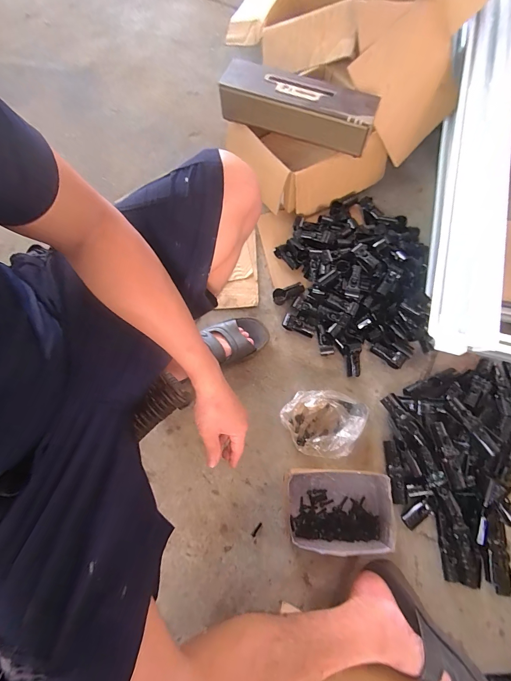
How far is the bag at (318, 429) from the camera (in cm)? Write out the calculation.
Edges: (279, 416), (368, 416)
Real size: about 19.6 cm
Size in the image = 368 - 279 = 89 px
Focal length: about 320 px
Depth = focal length * real size / size in the image = 320 * 19.6 / 89 = 70.5 cm
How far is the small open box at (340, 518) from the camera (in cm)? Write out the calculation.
Edges: (287, 513), (393, 513)
Real size: about 21.0 cm
Size in the image = 393 - 287 = 106 px
Depth = focal length * real size / size in the image = 320 * 21.0 / 106 = 63.4 cm
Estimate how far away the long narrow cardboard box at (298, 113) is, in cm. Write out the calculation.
Edges: (218, 82), (373, 126)
Real size: about 39.6 cm
Size in the image = sqrt((373 - 218)^2 + (126 - 82)^2) = 161 px
Depth = focal length * real size / size in the image = 320 * 39.6 / 161 = 78.7 cm
